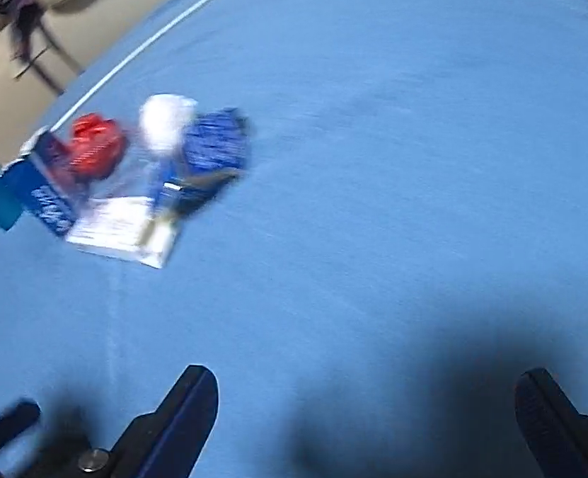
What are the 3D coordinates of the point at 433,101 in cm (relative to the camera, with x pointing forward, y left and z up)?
(26.8, -9.0, 9.2)

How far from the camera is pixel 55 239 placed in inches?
15.75

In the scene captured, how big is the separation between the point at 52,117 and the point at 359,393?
0.69 metres

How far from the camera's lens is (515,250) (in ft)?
0.62

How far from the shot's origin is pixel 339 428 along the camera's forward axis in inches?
7.24

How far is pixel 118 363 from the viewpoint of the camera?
26.8cm

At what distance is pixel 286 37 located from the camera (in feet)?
1.34

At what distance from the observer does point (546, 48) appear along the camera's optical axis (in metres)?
0.25

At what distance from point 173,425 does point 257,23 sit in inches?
18.56

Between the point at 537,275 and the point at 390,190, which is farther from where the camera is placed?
the point at 390,190

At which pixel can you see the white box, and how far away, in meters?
(122,229), 0.311 meters

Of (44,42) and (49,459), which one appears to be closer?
(49,459)

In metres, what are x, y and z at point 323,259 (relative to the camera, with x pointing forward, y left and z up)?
(0.238, -0.016, -0.011)

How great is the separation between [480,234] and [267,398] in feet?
0.44

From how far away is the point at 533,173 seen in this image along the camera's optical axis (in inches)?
8.14

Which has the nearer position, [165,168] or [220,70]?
[165,168]

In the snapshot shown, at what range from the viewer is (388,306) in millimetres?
206

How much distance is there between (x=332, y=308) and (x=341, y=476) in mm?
84
